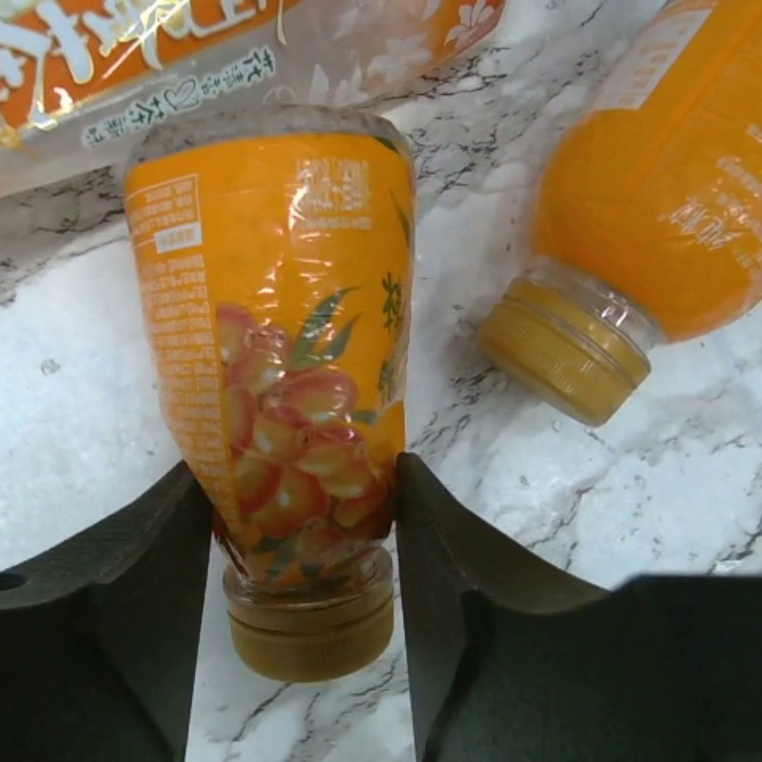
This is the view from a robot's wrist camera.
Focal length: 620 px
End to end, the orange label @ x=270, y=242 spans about 8.5 centimetres.
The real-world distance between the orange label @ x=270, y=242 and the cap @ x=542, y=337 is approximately 7.0 centimetres.
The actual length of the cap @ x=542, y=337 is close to 3.8 centimetres.
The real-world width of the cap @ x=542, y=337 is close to 2.2 centimetres.
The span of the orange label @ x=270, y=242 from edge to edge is 5.0 centimetres.
